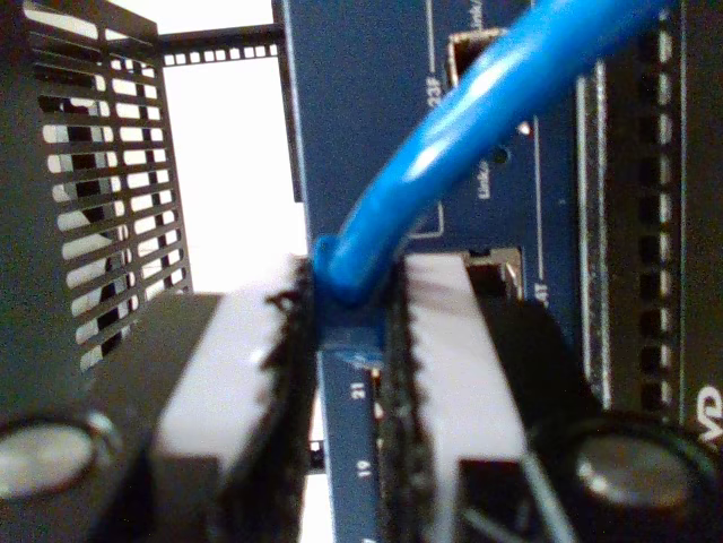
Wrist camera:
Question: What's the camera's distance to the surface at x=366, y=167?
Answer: 0.109 metres.

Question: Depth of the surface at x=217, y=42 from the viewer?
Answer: 0.759 metres.

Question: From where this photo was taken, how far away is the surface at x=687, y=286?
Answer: 0.100 metres.

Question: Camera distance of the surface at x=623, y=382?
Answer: 0.104 metres.

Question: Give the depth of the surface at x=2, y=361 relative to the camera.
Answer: 0.283 metres.

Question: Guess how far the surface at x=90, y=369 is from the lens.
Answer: 0.353 metres.

